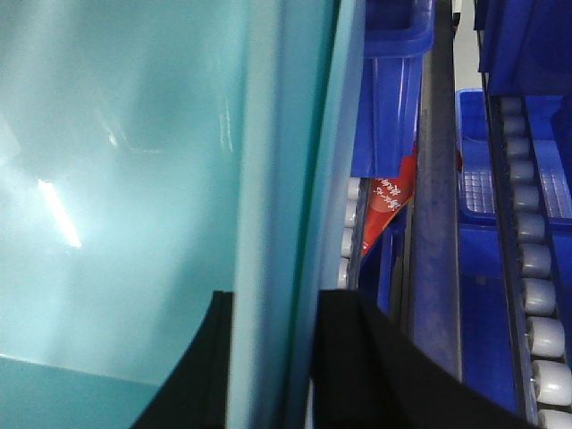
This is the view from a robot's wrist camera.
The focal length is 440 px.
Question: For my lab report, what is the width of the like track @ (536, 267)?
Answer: 0.025 m

